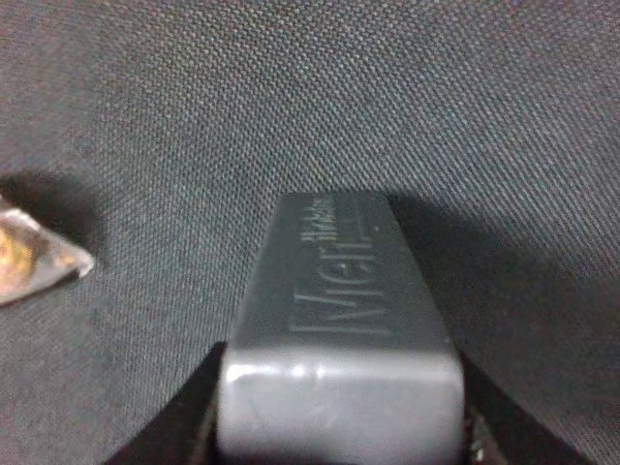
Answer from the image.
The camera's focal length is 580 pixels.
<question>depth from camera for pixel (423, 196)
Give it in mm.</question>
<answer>194</answer>
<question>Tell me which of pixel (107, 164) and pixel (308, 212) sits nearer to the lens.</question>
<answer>pixel (308, 212)</answer>
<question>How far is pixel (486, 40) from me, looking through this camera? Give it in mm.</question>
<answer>178</answer>
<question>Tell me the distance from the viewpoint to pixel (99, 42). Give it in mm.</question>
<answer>181</answer>
